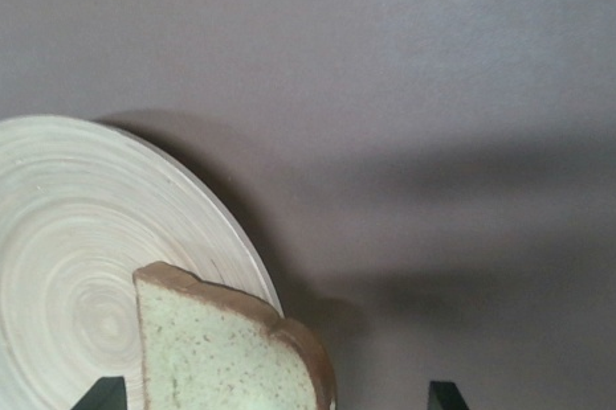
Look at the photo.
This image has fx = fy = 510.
In the gripper's forward direction, the gap from the tips to the bread measures 122 mm.
To line the gripper up with the plate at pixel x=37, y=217, it should move 181 mm to the left and 30 mm up.
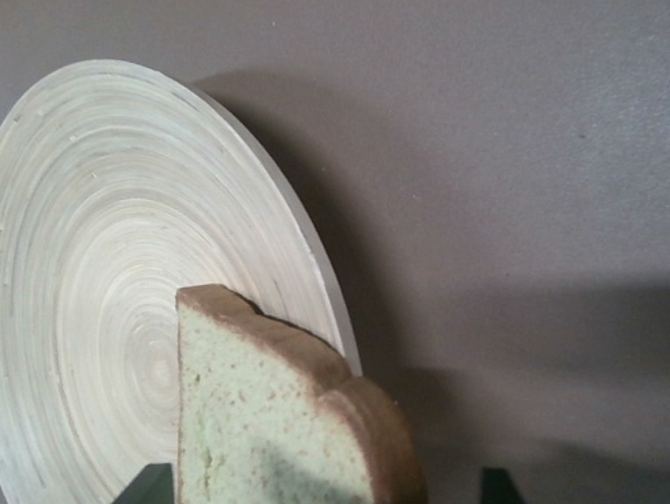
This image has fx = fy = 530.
In the gripper's forward direction, the gap from the tips to the plate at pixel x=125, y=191 measures 117 mm.
To line the gripper up with the plate, it should move 111 mm to the left and 97 mm up.
